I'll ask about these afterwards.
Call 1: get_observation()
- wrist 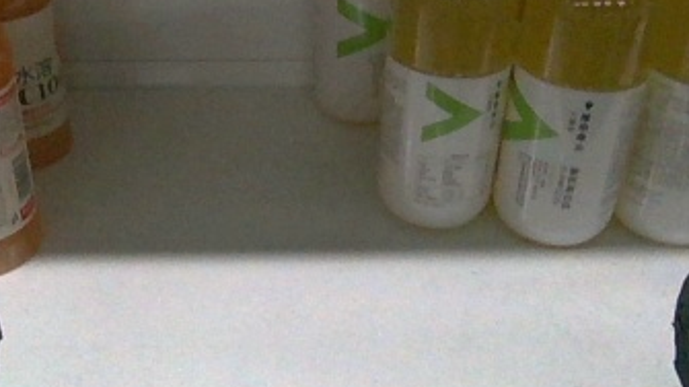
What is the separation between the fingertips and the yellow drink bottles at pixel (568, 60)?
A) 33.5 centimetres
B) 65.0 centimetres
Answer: A)
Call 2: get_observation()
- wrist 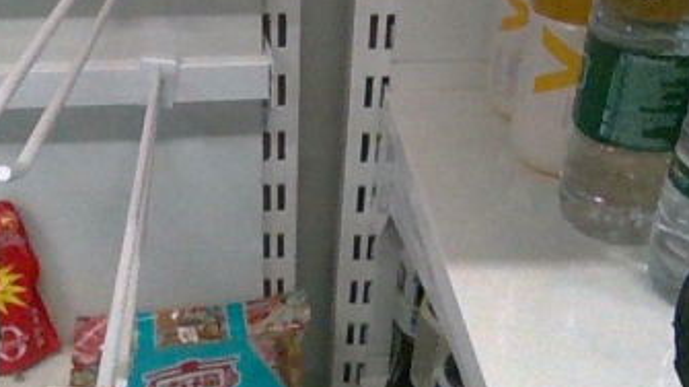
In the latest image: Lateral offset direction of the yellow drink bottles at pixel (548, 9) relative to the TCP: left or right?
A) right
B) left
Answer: A)
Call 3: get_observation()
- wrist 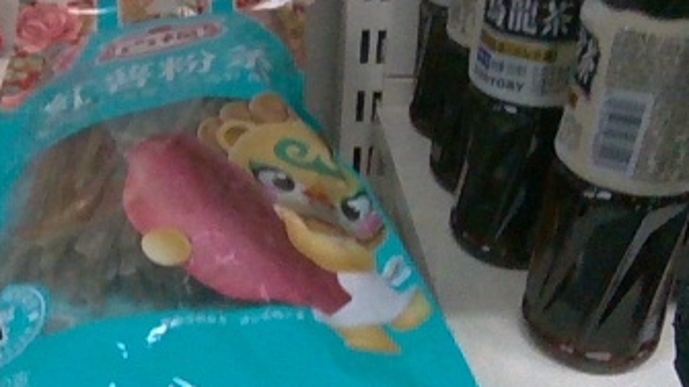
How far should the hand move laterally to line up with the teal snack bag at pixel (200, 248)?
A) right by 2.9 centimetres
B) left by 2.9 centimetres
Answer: B)
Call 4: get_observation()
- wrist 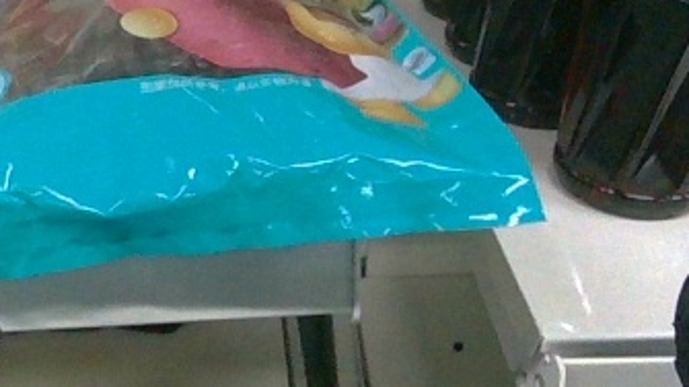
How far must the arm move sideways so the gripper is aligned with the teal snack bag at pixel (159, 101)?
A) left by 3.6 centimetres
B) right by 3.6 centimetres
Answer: A)
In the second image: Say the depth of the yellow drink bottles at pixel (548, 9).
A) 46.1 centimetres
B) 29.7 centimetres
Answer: A)
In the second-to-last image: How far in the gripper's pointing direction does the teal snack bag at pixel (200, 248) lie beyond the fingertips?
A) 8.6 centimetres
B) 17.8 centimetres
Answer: B)
